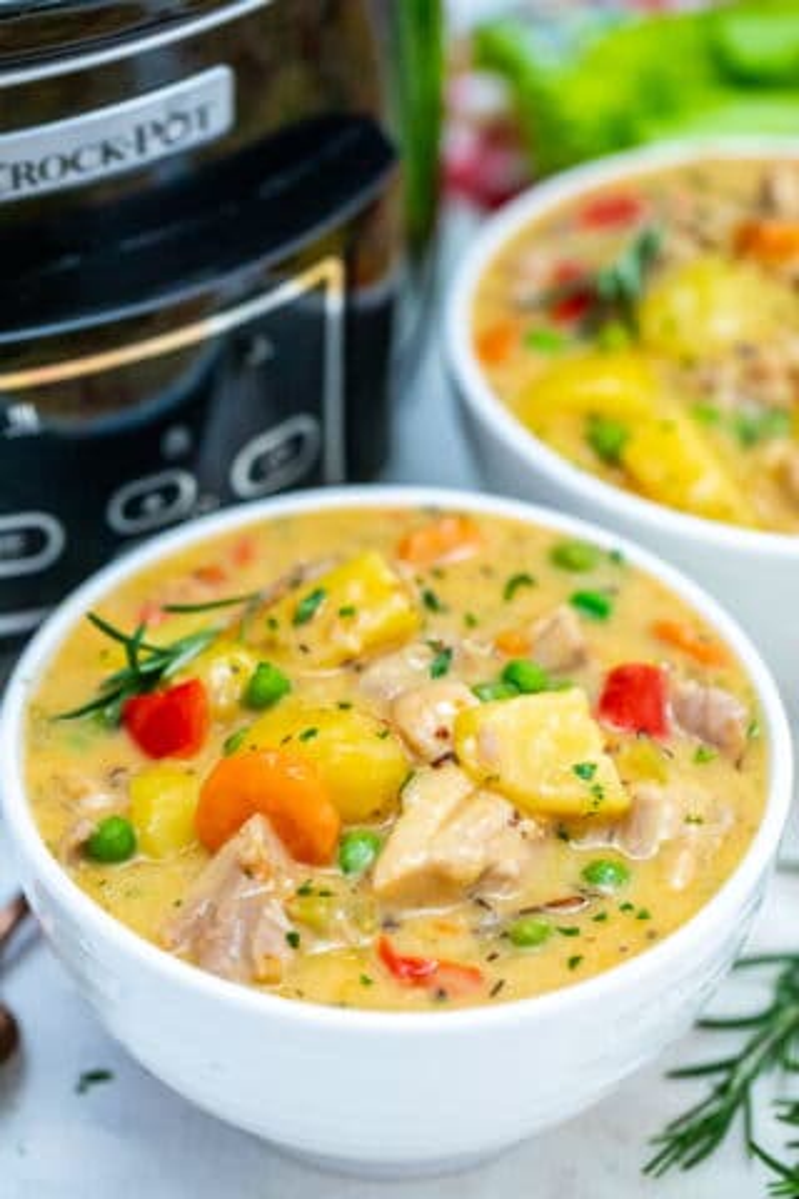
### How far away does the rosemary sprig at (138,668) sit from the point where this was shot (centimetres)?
62.3 cm

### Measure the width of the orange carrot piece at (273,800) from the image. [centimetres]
2.4 cm

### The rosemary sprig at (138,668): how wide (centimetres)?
1.8 cm

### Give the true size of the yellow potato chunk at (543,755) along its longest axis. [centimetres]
3.3 cm

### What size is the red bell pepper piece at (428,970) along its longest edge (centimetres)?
1.8 cm

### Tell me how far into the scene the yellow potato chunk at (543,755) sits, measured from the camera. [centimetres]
59.8 cm

